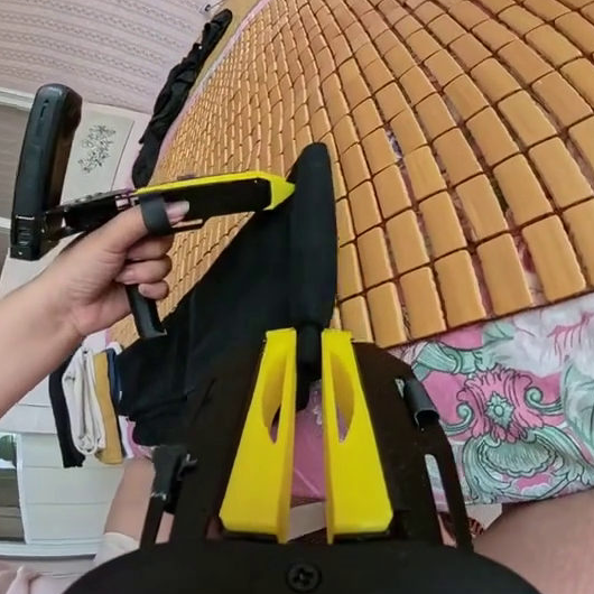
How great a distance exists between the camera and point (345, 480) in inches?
2.45

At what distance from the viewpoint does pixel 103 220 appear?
0.181m

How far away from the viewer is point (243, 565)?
41mm

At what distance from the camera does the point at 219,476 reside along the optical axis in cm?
6.3

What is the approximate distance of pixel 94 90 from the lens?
1.276 meters

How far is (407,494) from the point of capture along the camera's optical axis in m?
0.058

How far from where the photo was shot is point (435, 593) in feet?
0.111

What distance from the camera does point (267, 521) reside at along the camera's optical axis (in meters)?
0.054

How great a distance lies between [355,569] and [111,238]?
20.4 centimetres

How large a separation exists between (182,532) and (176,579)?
13 mm

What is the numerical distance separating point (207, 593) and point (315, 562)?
0.019 metres

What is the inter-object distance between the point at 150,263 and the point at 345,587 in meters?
0.212

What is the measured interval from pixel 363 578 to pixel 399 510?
20mm

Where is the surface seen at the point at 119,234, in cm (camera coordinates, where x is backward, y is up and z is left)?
(-17.7, 4.0, 11.0)

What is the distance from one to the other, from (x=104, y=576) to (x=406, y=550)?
55mm

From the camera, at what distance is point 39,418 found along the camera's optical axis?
108.0 cm

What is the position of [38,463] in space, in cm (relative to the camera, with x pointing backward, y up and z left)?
(-105.9, -74.6, 124.0)

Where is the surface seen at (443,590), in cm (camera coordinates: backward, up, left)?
(-3.4, -4.8, -2.4)
